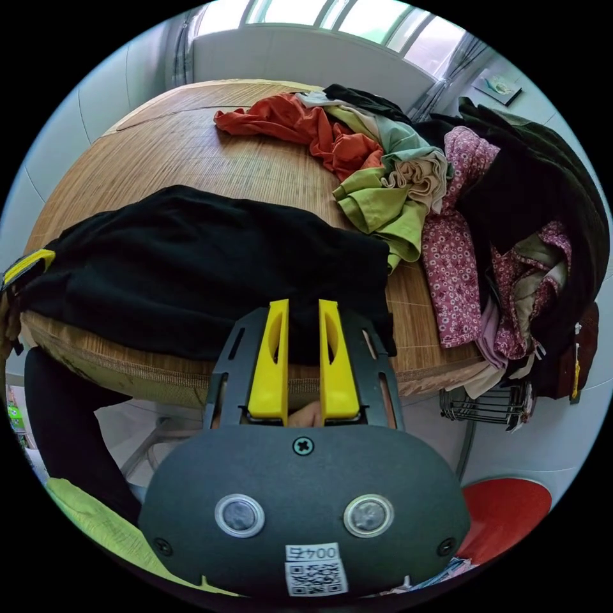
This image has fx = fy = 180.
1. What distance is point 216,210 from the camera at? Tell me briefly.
Maybe 11.0 inches.
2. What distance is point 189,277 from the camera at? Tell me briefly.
Maybe 9.9 inches.
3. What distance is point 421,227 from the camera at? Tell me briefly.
Maybe 14.4 inches.
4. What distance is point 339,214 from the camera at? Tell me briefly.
Maybe 16.1 inches.
